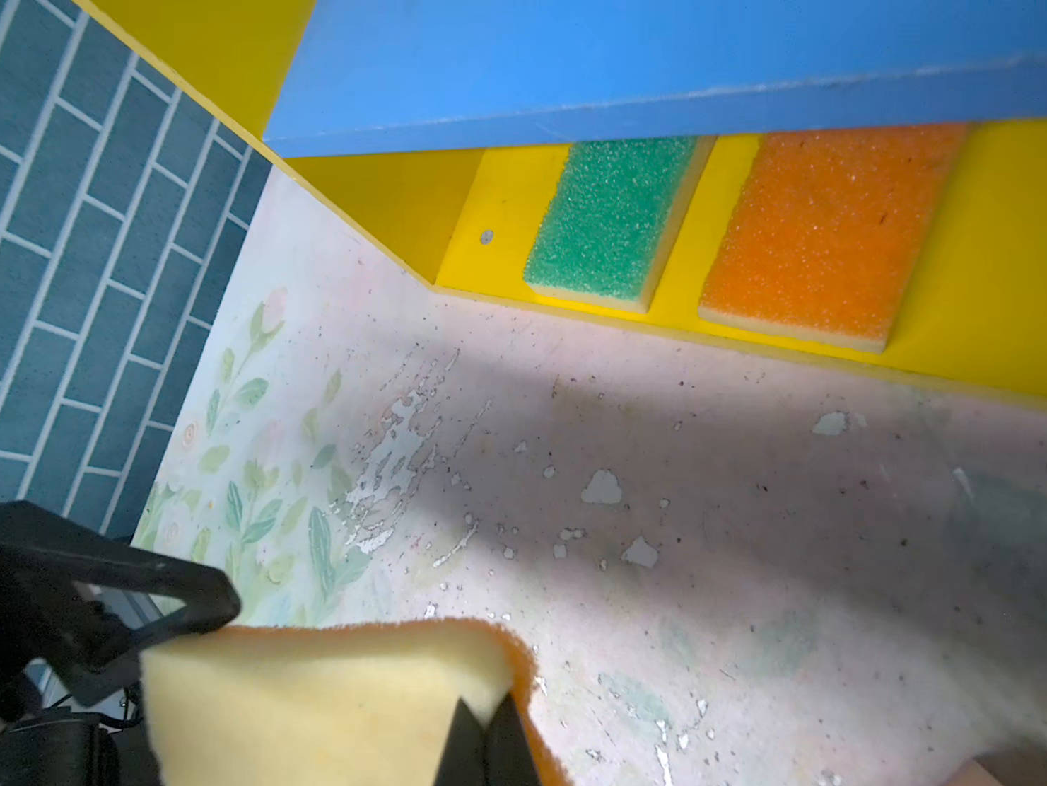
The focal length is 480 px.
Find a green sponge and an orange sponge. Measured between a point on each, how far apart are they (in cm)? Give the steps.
Green sponge: pixel (626, 184), depth ≈ 24.2 cm
Orange sponge: pixel (828, 225), depth ≈ 18.9 cm
Offset across the image ≈ 7.6 cm
Depth offset = 24.2 − 18.9 = 5.3 cm
Distance = √(offset across the image² + depth offset²) = √(7.6² + 5.3²) = 9.3 cm
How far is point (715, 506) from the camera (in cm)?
21.9
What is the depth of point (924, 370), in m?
0.180
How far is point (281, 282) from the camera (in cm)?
47.2
